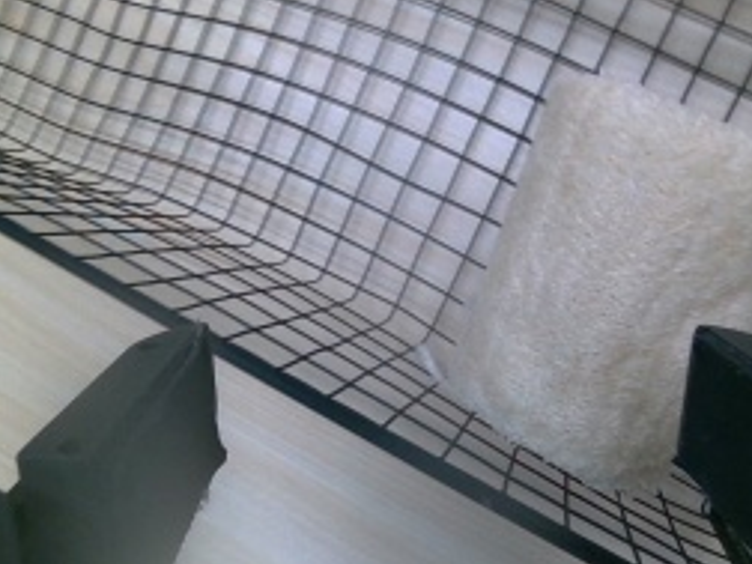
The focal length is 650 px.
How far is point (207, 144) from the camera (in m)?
0.225
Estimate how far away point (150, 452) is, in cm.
7.4
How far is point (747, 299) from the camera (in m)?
0.124
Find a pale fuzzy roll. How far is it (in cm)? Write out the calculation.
Location: (672, 225)
Edge pixels: (561, 468), (713, 124)
Apparent size = √((713 - 561)² + (468 - 124)²) = 376 px
Actual size ≈ 7.1 cm
Depth = focal length × actual size / apparent size = 650 × 7.1 / 376 = 12.3 cm
